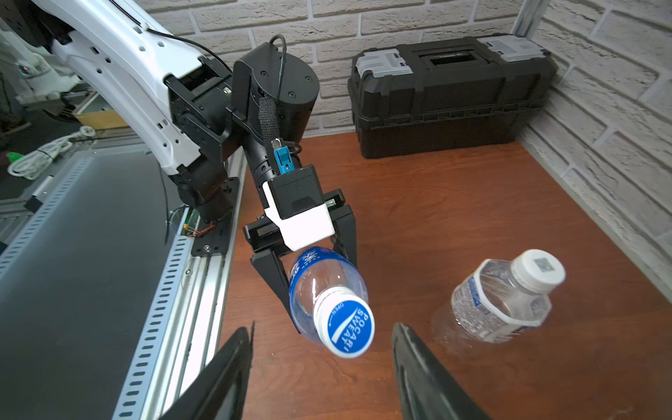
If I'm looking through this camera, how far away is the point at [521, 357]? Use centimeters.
33.4 centimeters

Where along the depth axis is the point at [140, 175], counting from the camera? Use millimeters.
618 millimeters

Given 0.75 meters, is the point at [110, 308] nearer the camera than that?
yep

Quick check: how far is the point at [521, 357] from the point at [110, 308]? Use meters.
0.666 meters

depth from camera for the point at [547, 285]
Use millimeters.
188 millimeters

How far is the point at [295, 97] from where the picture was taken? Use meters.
0.194 meters

